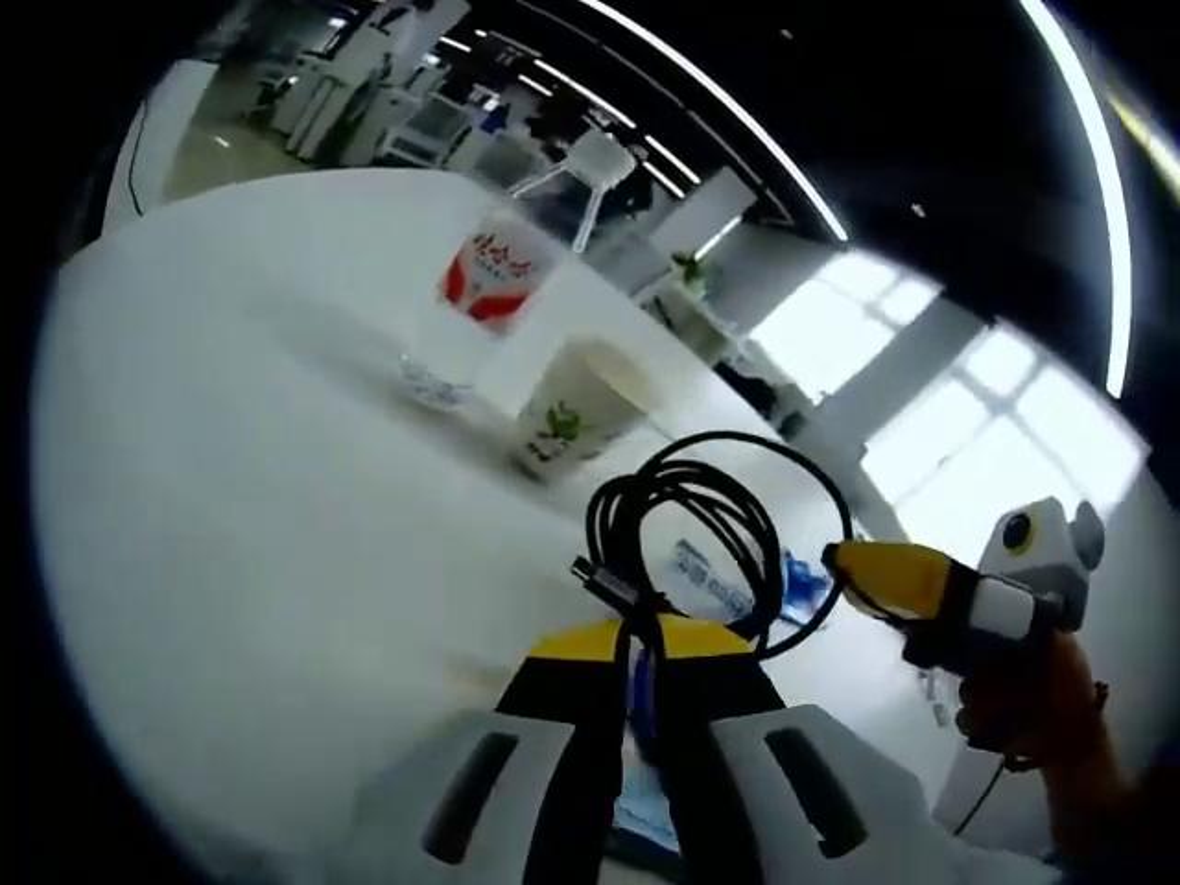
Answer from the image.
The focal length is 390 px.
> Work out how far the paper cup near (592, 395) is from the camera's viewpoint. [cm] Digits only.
20.5
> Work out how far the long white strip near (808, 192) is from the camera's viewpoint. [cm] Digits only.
309.9
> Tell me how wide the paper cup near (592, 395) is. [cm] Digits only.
5.4
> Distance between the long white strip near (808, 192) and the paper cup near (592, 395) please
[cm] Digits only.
436.4
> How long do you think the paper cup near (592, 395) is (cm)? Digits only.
9.8
